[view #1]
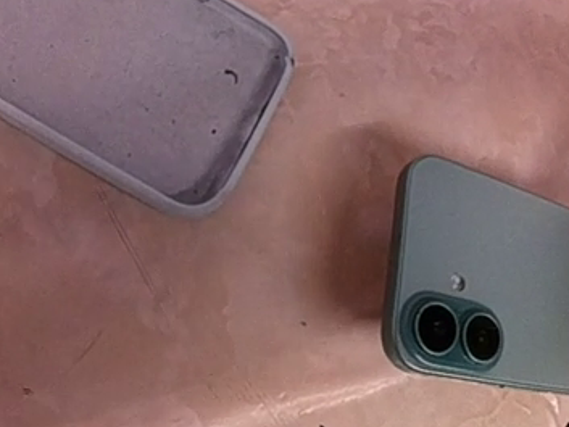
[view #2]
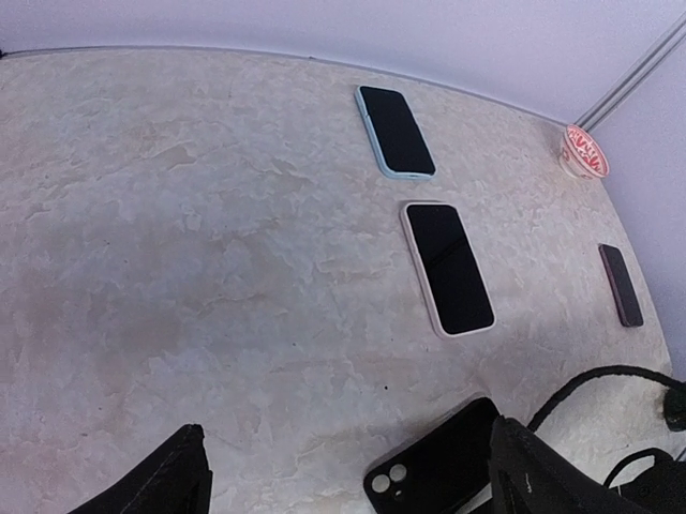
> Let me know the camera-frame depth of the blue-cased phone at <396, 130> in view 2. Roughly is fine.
45 cm
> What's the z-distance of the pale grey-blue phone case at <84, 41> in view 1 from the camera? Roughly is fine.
18 cm
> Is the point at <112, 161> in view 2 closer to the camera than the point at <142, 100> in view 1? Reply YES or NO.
NO
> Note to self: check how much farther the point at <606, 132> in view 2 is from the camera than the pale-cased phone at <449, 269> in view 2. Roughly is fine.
32 cm
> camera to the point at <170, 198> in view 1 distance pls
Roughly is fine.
17 cm
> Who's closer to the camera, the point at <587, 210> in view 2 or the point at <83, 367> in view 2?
the point at <83, 367> in view 2
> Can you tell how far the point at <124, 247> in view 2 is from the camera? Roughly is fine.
29 cm
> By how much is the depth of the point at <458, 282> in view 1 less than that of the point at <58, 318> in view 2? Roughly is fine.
7 cm
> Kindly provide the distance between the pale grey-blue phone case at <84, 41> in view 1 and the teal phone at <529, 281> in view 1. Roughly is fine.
17 cm
